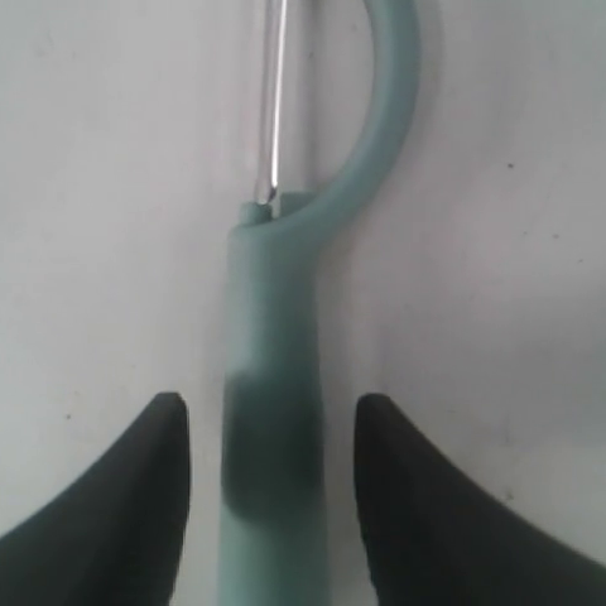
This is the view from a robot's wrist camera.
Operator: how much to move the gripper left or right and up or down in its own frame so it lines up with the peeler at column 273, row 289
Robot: It's 2 millimetres to the right and 28 millimetres up in the gripper's frame.
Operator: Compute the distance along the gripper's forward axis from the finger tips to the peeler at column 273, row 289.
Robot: The peeler at column 273, row 289 is 9 millimetres ahead.
